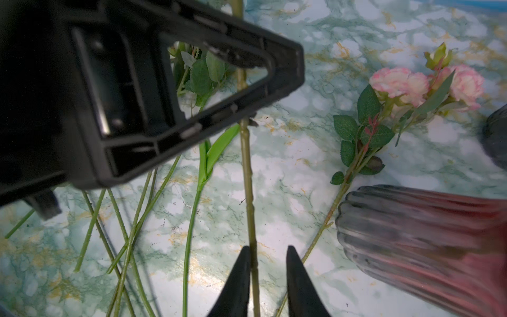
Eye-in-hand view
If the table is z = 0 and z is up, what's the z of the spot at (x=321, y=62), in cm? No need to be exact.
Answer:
~0 cm.
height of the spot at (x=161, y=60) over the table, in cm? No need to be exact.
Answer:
~21 cm.
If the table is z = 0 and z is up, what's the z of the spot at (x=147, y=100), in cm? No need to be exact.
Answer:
~22 cm.
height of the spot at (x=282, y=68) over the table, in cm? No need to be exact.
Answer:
~21 cm.
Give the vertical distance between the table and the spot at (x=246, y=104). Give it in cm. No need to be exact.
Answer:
~21 cm.
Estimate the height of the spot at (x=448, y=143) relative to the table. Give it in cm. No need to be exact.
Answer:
~0 cm.
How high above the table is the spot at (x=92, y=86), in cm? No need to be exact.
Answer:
~23 cm.
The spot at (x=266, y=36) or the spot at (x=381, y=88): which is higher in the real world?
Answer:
The spot at (x=266, y=36).
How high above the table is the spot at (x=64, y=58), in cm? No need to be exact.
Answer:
~24 cm.
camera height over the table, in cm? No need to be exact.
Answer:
~27 cm.
